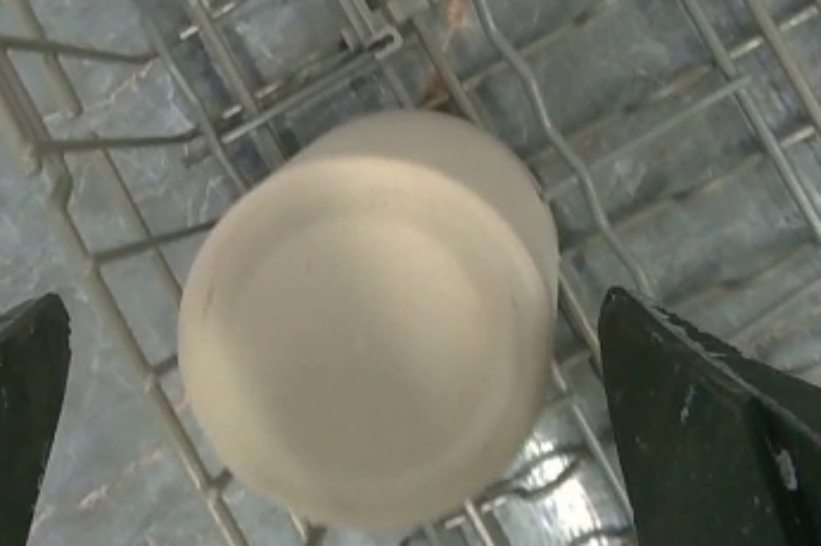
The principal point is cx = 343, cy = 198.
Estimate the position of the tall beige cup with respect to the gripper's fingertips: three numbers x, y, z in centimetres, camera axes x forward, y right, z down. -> (-0.1, 0.5, 0.1)
